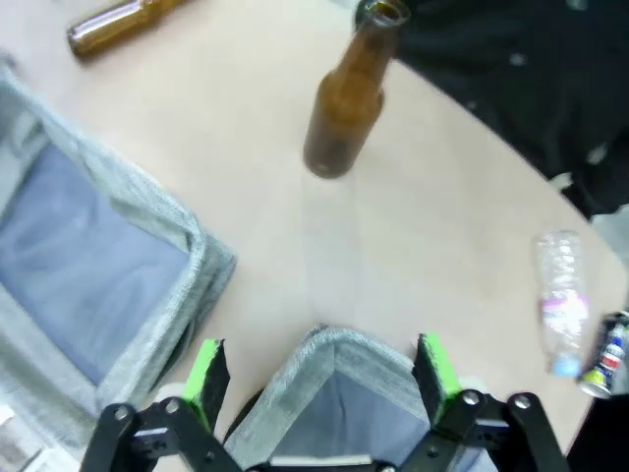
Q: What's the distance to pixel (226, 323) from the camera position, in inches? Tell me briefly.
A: From where the picture was taken, pixel (226, 323) is about 12.4 inches away.
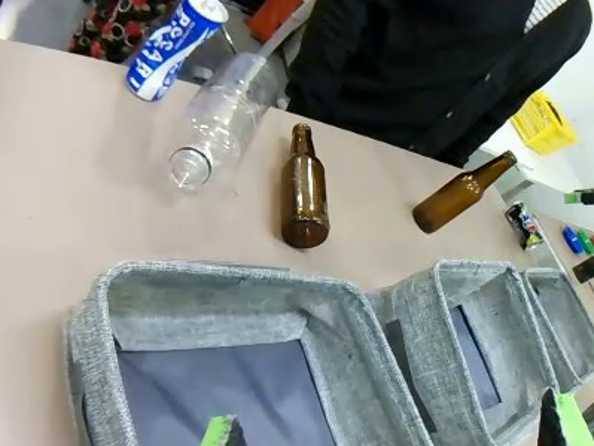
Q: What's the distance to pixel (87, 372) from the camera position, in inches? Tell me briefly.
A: From where the picture was taken, pixel (87, 372) is about 12.7 inches away.
